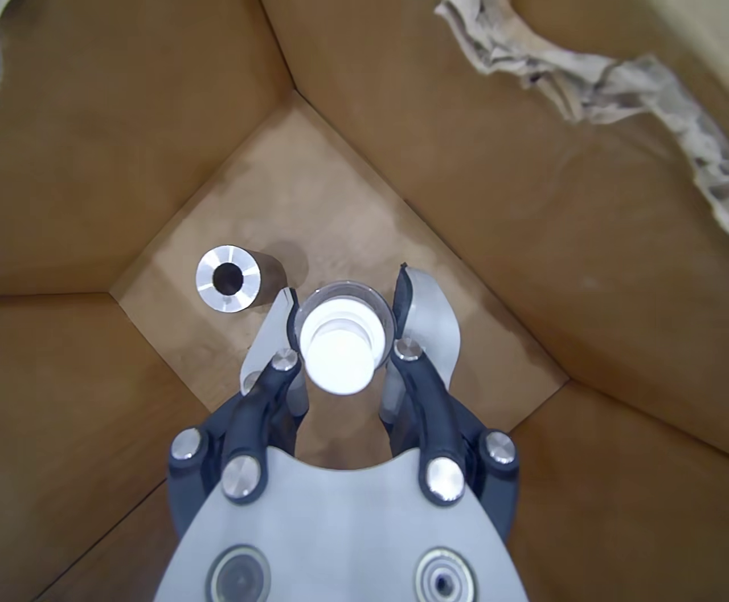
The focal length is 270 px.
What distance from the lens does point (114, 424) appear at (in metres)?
0.145

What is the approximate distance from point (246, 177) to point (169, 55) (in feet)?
0.285

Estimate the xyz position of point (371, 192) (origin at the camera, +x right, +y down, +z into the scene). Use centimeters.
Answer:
(1.1, -6.6, 19.2)

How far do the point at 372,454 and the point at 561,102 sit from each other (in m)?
0.218

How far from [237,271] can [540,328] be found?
0.609 ft

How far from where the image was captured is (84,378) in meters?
0.150

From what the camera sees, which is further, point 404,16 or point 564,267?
point 564,267

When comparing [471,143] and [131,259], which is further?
[131,259]

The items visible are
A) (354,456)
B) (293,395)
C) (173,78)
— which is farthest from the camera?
(354,456)

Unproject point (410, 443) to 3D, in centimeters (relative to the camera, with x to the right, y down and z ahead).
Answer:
(1.5, 4.3, 7.3)

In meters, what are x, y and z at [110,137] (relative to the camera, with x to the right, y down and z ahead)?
(-0.121, -0.073, 0.127)

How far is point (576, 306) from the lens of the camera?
11.0 centimetres

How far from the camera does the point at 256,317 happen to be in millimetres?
202

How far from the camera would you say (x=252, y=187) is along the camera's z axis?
7.88 inches

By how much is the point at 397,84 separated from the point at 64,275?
0.227 metres

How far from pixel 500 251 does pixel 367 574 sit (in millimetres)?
130

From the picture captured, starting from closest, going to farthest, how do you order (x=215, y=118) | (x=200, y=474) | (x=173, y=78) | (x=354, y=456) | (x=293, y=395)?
1. (x=200, y=474)
2. (x=293, y=395)
3. (x=173, y=78)
4. (x=215, y=118)
5. (x=354, y=456)

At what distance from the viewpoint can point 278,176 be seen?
198mm

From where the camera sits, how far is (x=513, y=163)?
3.12 inches

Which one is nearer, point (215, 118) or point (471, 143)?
point (471, 143)

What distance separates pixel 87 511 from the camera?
4.20 inches

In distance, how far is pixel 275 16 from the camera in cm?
12.8

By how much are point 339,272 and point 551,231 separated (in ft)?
0.434
